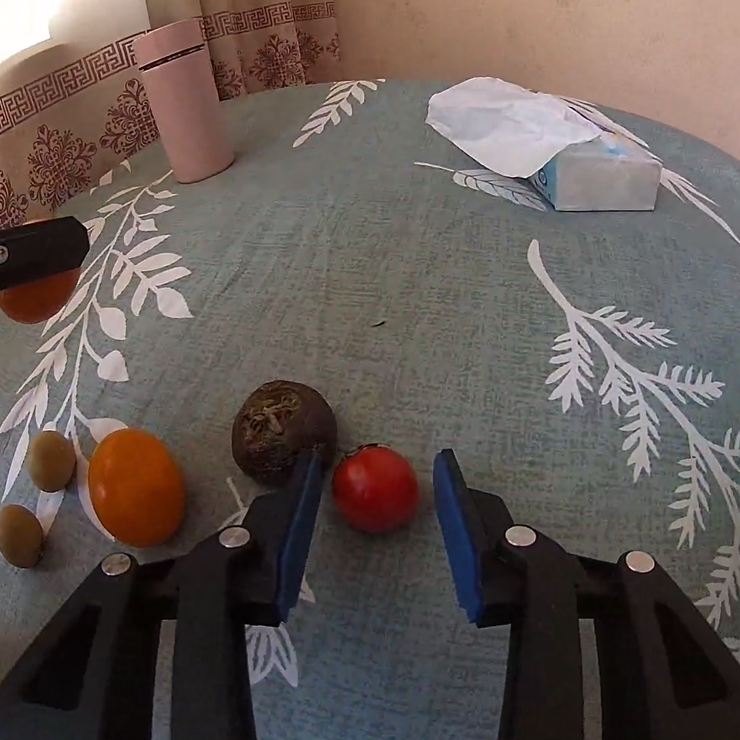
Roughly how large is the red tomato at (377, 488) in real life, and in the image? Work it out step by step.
Real span ≈ 2.6 cm
Endpoints: (341, 512), (411, 467)
Apparent span = sqrt((411 - 341)^2 + (512 - 467)^2) = 83 px
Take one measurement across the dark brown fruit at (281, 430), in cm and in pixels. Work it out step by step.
Real span ≈ 3.9 cm
Endpoints: (232, 450), (333, 410)
Apparent span = sqrt((333 - 232)^2 + (450 - 410)^2) = 109 px
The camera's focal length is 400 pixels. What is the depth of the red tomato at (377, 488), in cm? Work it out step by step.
Depth = focal length * real span / apparent span = 400 * 2.6 / 83 = 12.5 cm
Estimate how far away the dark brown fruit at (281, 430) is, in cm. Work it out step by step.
Depth = focal length * real span / apparent span = 400 * 3.9 / 109 = 14.3 cm
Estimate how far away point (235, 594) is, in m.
0.064
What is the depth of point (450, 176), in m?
0.271
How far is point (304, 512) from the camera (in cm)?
9.3
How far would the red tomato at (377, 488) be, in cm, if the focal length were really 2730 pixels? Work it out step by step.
Depth = focal length * real span / apparent span = 2730 * 2.6 / 83 = 85.5 cm
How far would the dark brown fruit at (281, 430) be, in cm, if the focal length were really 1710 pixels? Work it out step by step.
Depth = focal length * real span / apparent span = 1710 * 3.9 / 109 = 61.2 cm
